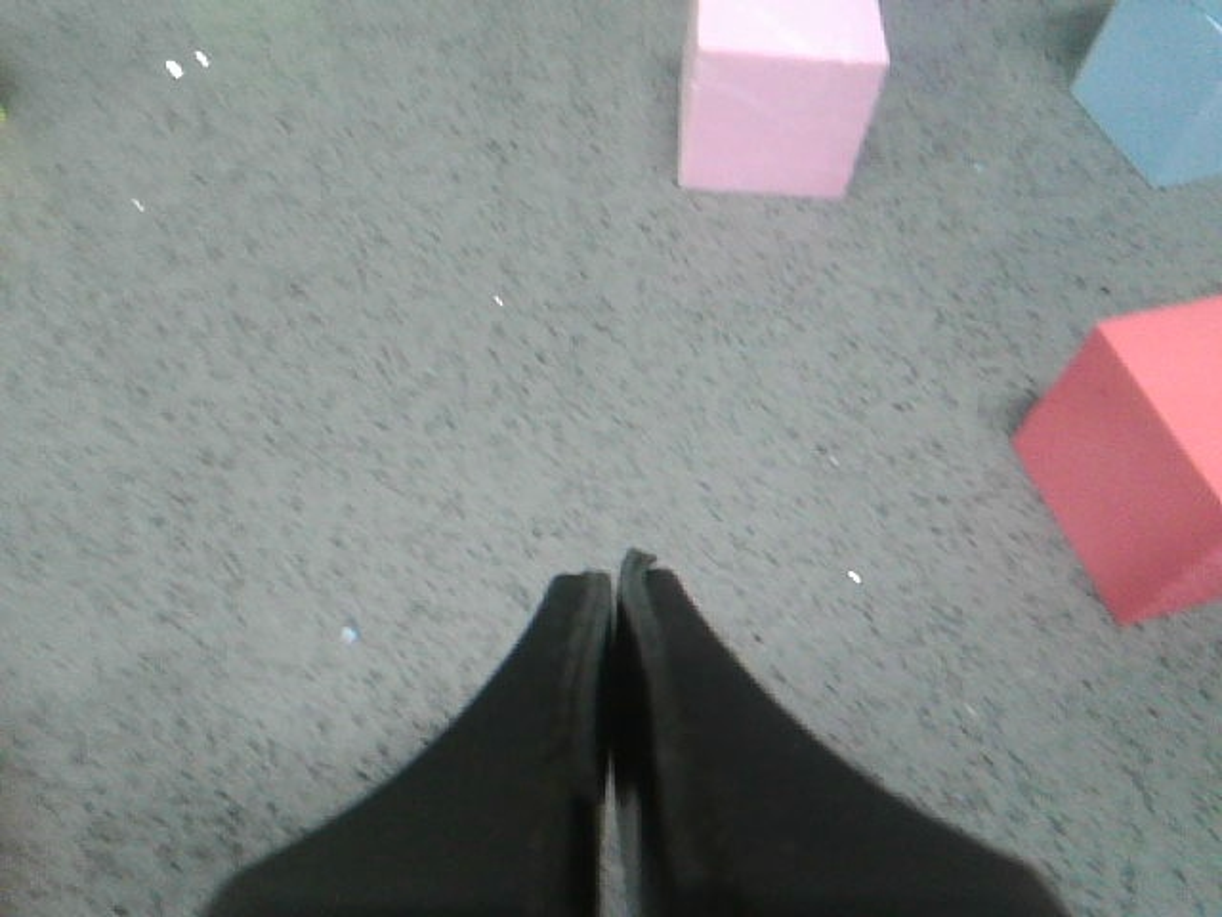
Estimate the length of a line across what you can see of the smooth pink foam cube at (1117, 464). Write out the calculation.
Physical size ≈ 8.4 cm
Edge pixels: (1117, 318), (1117, 619)
Size in pixels = 619 − 318 = 301 px
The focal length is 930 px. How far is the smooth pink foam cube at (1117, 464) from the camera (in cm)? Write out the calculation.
Depth = focal length × physical size ÷ size in pixels = 930 × 8.4 ÷ 301 = 26.0 cm
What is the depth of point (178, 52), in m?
0.386
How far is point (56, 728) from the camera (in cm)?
23.6
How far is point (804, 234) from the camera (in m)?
0.344
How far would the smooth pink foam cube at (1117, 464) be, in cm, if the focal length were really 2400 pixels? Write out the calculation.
Depth = focal length × physical size ÷ size in pixels = 2400 × 8.4 ÷ 301 = 67.0 cm
